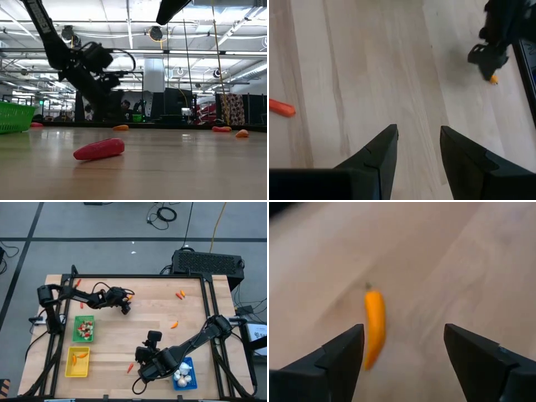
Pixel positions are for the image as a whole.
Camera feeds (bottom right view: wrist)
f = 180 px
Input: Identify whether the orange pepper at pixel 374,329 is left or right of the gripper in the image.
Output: Left, that's it.
